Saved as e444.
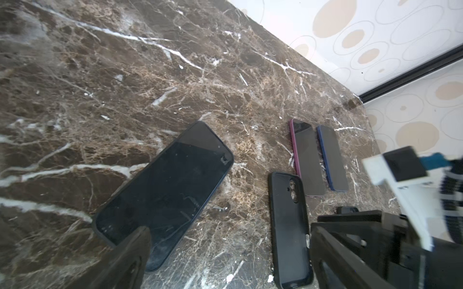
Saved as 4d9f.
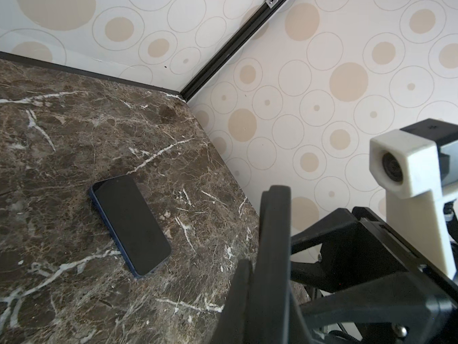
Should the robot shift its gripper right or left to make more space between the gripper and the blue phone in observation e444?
left
